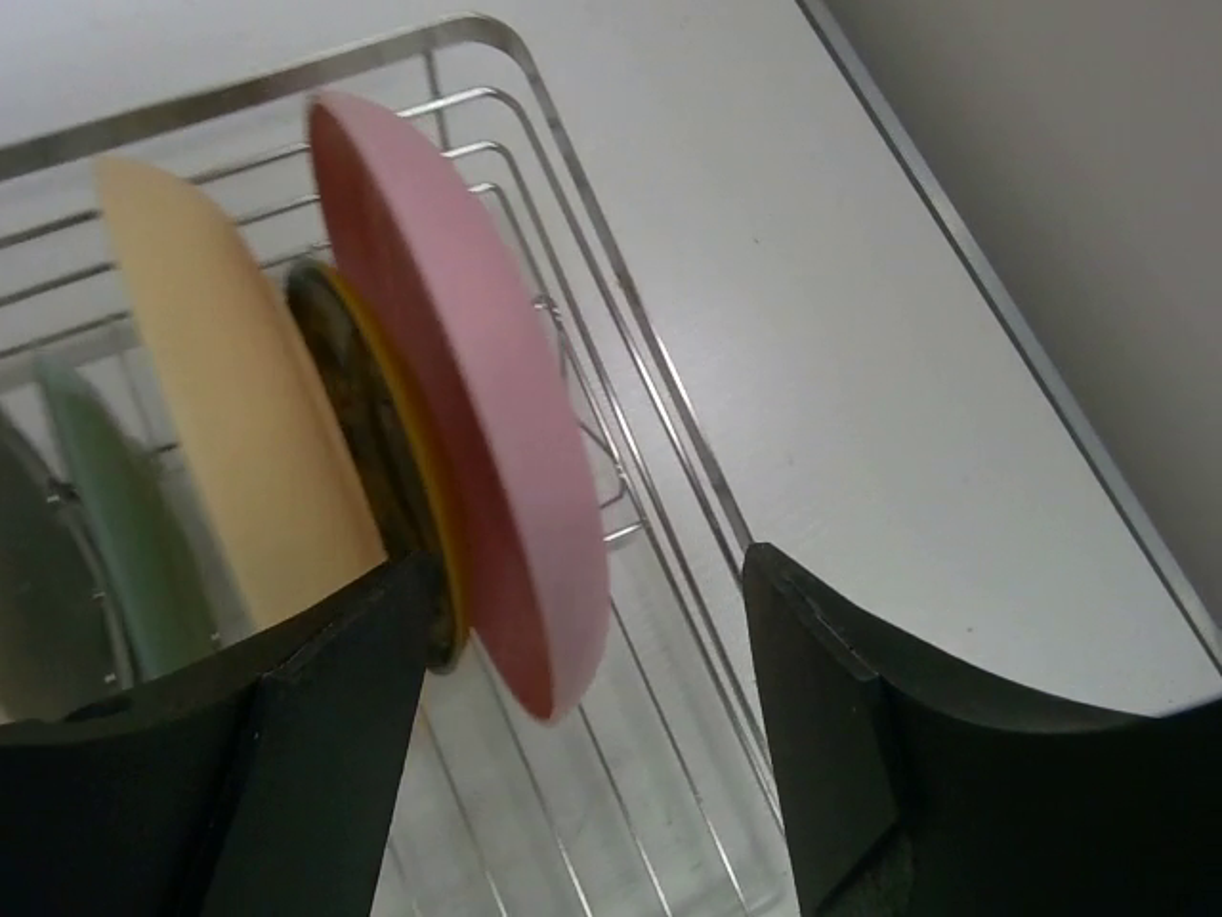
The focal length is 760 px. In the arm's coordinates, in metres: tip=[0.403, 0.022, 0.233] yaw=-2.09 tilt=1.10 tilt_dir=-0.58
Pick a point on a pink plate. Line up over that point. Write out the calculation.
Pink plate: pixel (422, 249)
Going straight down, the gripper lands at: (582, 569)
Gap right in the image: about -0.033 m
Gap up in the image: about 0.060 m
Image right, in the arm's axes = (cos(yaw), sin(yaw)) = (cos(-2.09), sin(-2.09)) = (-0.496, -0.868)
Image up, in the arm's axes = (-sin(yaw), cos(yaw)) = (0.868, -0.496)
Move = gap right * image right + gap up * image up = -0.033 * (-0.496, -0.868) + 0.060 * (0.868, -0.496) = (0.068, -0.001) m
Target = tip + move = (0.403, 0.022) + (0.068, -0.001) = (0.471, 0.021) m
Length of the move = sqrt(0.068^2 + (-0.001)^2) = 0.068 m
Lined up to begin with (within 0.02 m)? 0.068 >= 0.02, so no
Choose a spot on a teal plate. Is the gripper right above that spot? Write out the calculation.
Teal plate: pixel (155, 581)
Going straight down, the gripper lands at: (582, 569)
Gap right in the image: about -0.113 m
Gap up in the image: about 0.001 m
Image right, in the arm's axes = (cos(yaw), sin(yaw)) = (cos(-2.09), sin(-2.09)) = (-0.496, -0.868)
Image up, in the arm's axes = (-sin(yaw), cos(yaw)) = (0.868, -0.496)
Move = gap right * image right + gap up * image up = -0.113 * (-0.496, -0.868) + 0.001 * (0.868, -0.496) = (0.057, 0.098) m
Target = tip + move = (0.403, 0.022) + (0.057, 0.098) = (0.460, 0.120) m
Length of the move = sqrt(0.057^2 + 0.098^2) = 0.113 m
Lined up (within 0.02 m)? 0.113 >= 0.02, so no
